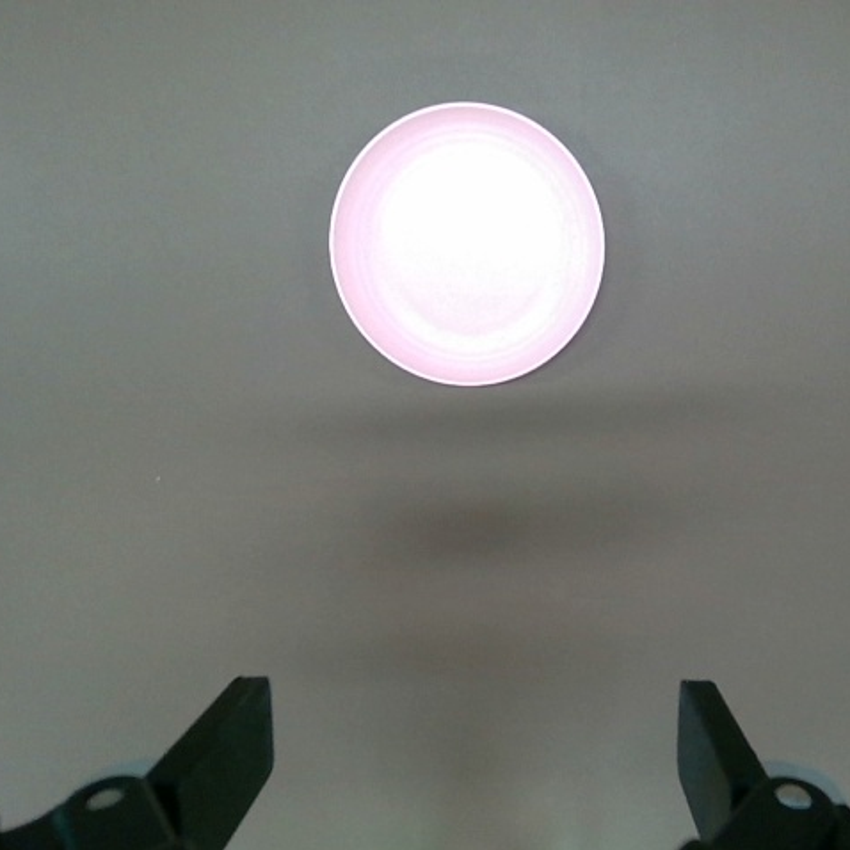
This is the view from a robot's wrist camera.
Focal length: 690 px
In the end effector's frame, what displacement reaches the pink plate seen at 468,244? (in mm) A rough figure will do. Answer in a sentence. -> The pink plate seen at 468,244 is 29 millimetres to the left, 171 millimetres up and 358 millimetres forward.
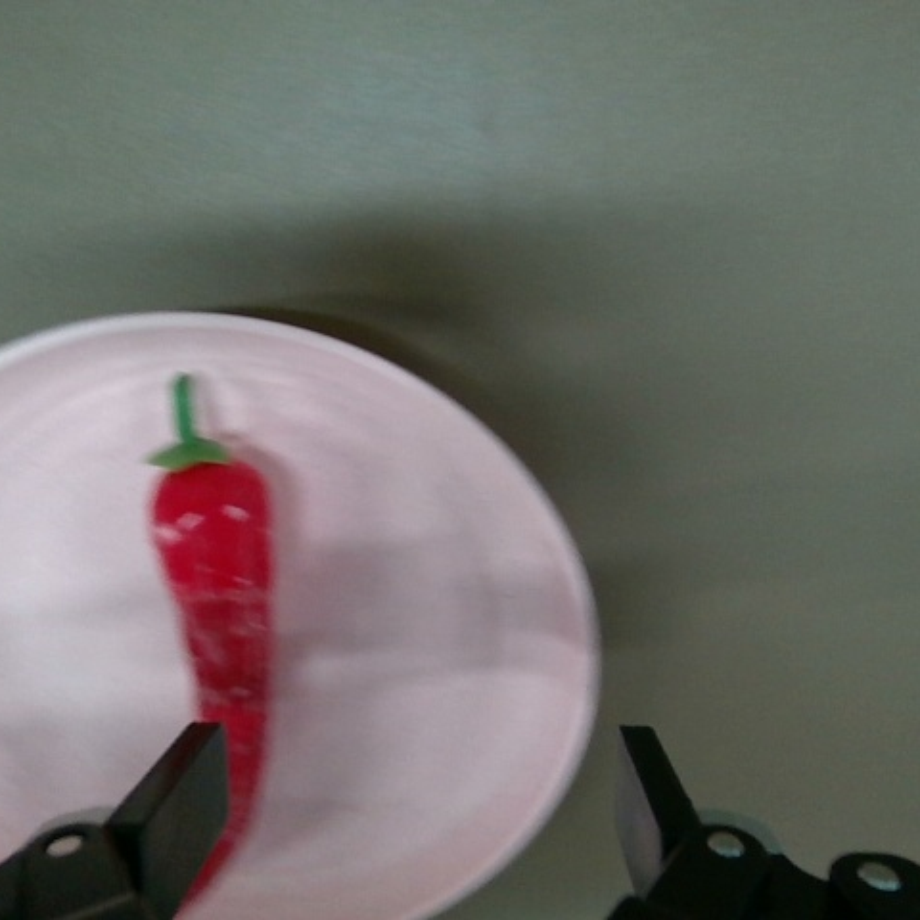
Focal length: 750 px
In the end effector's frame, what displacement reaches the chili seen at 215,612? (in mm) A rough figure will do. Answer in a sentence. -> The chili seen at 215,612 is 55 millimetres to the left, 23 millimetres up and 28 millimetres forward.
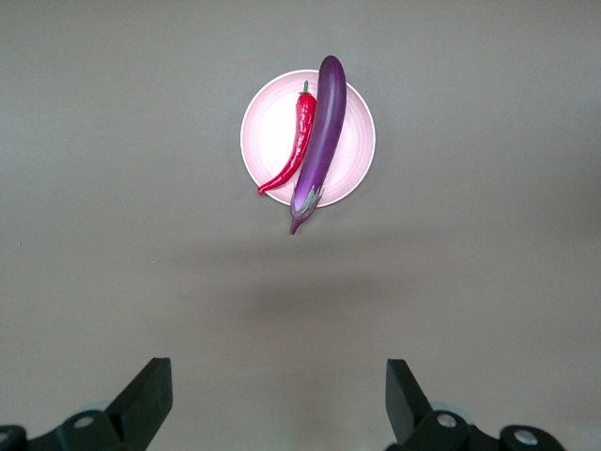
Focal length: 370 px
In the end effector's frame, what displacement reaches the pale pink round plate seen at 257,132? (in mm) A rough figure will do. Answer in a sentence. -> The pale pink round plate is 59 millimetres to the left, 172 millimetres up and 395 millimetres forward.
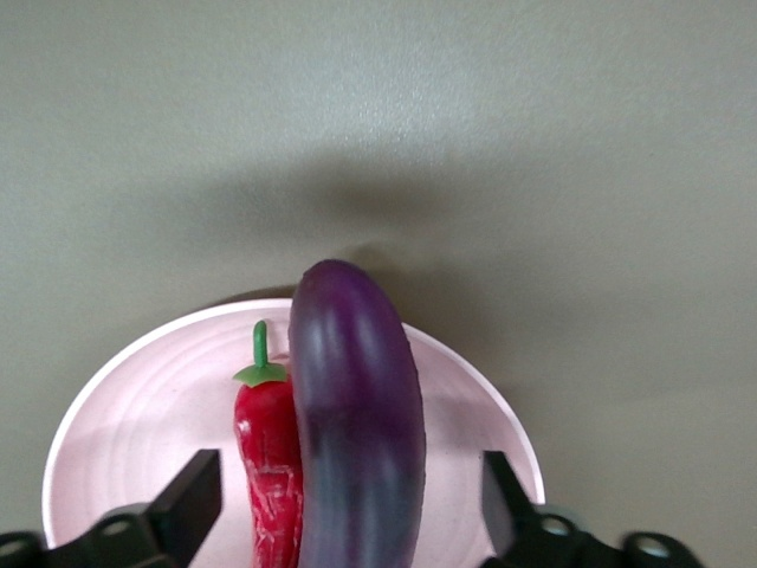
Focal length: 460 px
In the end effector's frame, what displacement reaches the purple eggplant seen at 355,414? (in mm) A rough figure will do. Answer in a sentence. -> The purple eggplant seen at 355,414 is 4 millimetres to the right, 34 millimetres up and 44 millimetres back.
